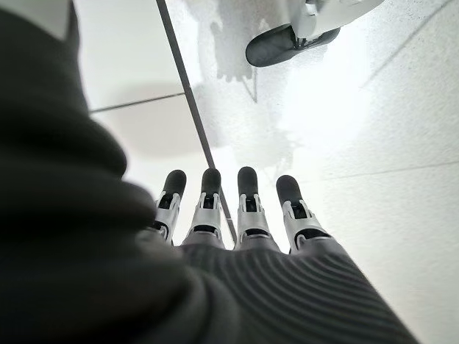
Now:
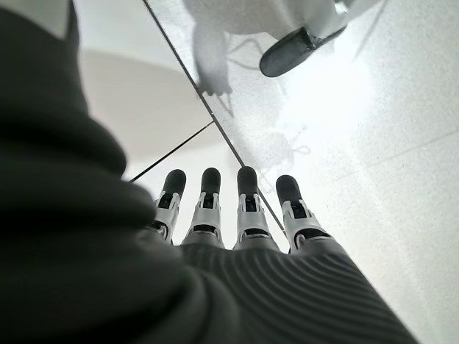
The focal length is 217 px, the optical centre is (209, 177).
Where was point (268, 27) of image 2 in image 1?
[263, 12]
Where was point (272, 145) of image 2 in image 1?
[240, 135]
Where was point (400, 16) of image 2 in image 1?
[391, 40]
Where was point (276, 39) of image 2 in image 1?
[268, 27]
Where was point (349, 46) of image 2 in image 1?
[335, 57]
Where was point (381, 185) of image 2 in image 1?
[328, 199]
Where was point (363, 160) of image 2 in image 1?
[319, 172]
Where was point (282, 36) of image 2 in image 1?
[274, 26]
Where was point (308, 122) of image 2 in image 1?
[279, 122]
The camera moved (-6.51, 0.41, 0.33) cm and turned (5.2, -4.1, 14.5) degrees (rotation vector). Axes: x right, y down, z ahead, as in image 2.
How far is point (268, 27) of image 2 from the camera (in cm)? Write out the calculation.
Same point in image 1: (263, 12)
Lens distortion: small
Without the rotation = (263, 12) rotated by (-5.2, 4.1, -14.5) degrees = (237, 30)
Parallax in x = 237 - 268 = -31 px
Pixels from centre = 237 - 209 = 28 px
Depth = (focal length * move right - pixels from centre * move ahead) / parallax = (217 * (-6.51) - 28 * 0.33) / (-31) = (-1412.67 - 9.24) / (-31) = -1421.91 / (-31) = 45.9 cm
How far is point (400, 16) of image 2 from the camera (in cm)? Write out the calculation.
Same point in image 1: (391, 40)
Lens distortion: too large to triangulate
Depth ~ 41.3 cm
